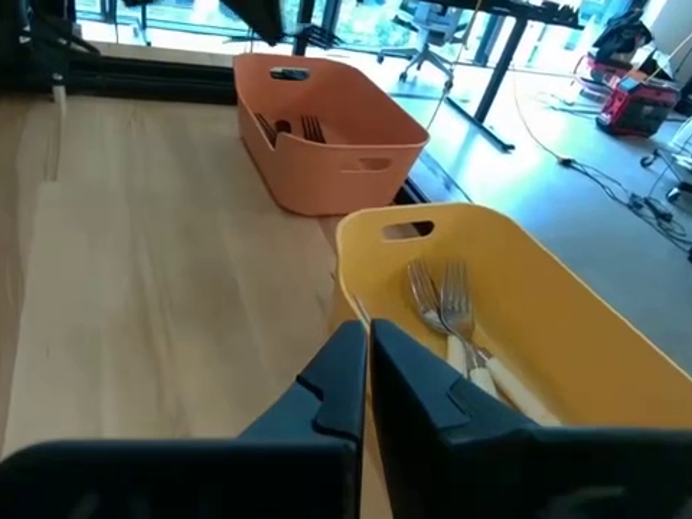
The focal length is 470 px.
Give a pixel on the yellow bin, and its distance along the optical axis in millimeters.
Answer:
(574, 333), 308 millimeters

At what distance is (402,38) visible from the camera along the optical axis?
3560 mm

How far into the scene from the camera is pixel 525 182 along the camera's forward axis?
2793mm

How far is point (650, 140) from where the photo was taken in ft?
13.062

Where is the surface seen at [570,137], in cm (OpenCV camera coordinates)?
(169.0, -92.1, 359.3)

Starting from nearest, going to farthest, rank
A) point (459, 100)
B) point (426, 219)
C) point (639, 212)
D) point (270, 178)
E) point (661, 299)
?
point (426, 219), point (270, 178), point (661, 299), point (639, 212), point (459, 100)

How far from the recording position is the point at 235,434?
0.815 ft

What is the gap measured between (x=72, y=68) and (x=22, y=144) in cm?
14.8

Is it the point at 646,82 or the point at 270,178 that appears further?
the point at 646,82

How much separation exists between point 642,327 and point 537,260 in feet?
6.442

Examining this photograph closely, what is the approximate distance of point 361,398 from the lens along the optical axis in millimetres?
68

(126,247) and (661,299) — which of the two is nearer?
(126,247)

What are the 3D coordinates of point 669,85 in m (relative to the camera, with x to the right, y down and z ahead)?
(2.591, -1.394, 3.837)

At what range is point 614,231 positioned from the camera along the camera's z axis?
8.423ft

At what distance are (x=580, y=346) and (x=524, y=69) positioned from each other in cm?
448.9

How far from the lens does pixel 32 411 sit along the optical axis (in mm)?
228

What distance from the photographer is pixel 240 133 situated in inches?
19.66

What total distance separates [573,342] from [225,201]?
0.965 feet
